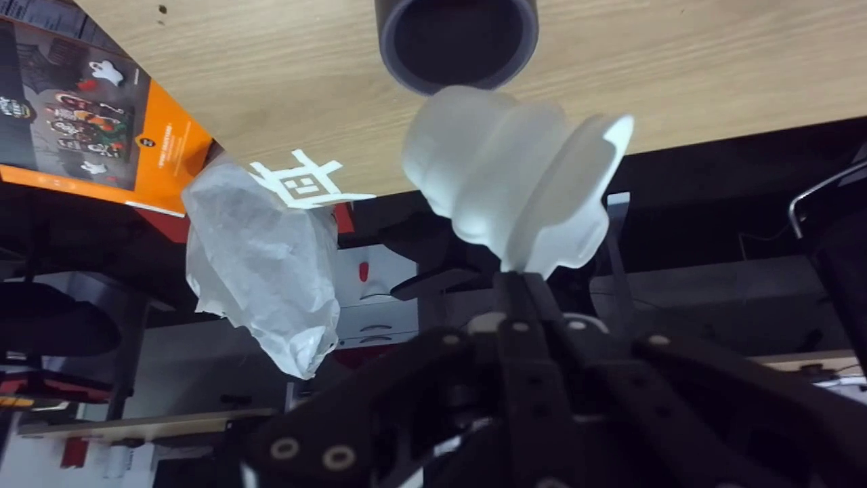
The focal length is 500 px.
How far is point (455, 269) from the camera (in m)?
1.226
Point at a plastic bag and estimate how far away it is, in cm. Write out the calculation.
Location: (260, 245)
Endpoints: (185, 205), (339, 312)
Size in pixels = sqrt((339 - 185)**2 + (312 - 205)**2) = 188 px
Actual size ~ 26.6 cm
Distance from the camera = focal length * actual size / size in pixels = 500 * 26.6 / 188 = 70.7 cm
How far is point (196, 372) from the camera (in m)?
2.946
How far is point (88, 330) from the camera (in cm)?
213.3
